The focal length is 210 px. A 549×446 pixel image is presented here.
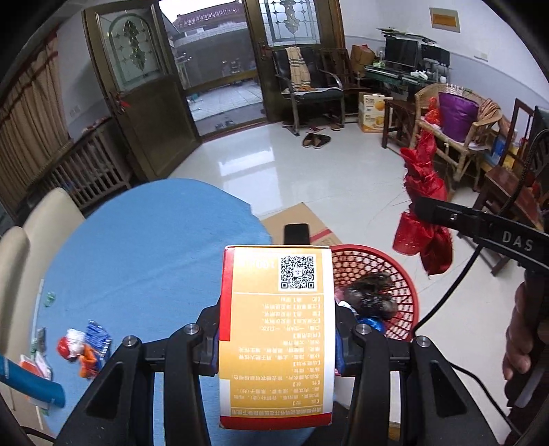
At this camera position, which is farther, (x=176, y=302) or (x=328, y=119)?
(x=328, y=119)

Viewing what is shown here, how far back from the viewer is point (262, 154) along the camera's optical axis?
6.013 feet

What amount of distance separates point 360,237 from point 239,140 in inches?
68.19

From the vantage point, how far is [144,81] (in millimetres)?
1260

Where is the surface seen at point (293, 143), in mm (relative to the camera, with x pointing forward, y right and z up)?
(1897, 185, 893)

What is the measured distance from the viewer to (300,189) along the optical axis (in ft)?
4.67

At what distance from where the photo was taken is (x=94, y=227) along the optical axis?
1.673 ft

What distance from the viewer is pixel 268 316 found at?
2.92 inches

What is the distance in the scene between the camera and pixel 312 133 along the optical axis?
6.121 ft

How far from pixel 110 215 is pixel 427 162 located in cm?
76.9

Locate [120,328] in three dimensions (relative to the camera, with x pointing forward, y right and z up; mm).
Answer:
(281, -278, -168)

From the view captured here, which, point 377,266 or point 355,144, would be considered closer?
point 377,266

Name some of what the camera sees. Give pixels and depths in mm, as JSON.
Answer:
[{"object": "blue counter", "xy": [148, 247], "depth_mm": 402}, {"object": "upright orange box", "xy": [278, 340], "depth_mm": 71}]

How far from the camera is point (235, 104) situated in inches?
96.47

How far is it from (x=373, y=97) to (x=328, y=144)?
72.2 cm

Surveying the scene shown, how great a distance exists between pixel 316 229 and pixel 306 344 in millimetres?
540

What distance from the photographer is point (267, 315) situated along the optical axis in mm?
74

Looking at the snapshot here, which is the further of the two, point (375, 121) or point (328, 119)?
point (328, 119)
